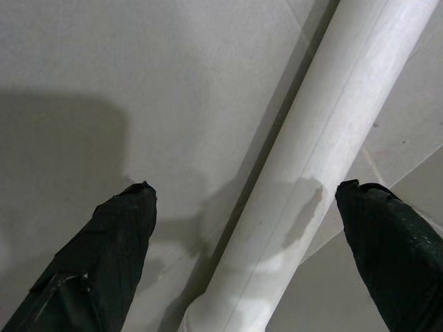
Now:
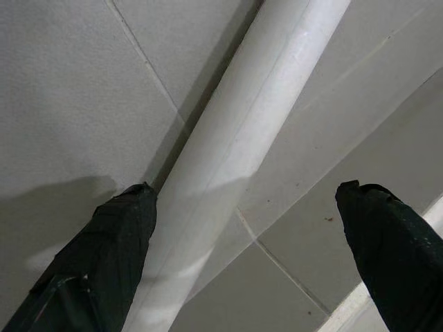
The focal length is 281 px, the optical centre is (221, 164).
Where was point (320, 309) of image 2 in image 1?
out of view
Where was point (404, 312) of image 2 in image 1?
on the gripper
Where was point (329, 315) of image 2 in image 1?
out of view
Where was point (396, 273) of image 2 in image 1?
on the gripper
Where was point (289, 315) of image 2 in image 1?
hidden
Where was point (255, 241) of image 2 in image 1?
hidden
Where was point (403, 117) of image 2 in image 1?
out of view
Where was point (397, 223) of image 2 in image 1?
on the gripper
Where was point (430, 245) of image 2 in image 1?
on the gripper
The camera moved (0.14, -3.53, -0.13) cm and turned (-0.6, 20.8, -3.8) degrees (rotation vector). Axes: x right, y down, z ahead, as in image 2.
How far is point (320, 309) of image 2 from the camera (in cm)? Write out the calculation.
Match in image 1: out of view, so can't triangulate
Depth by eye ≈ 20.6 cm
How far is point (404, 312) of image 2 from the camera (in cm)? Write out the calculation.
Match in image 1: it moves with the camera, so can't triangulate
Depth by eye ≈ 6.9 cm
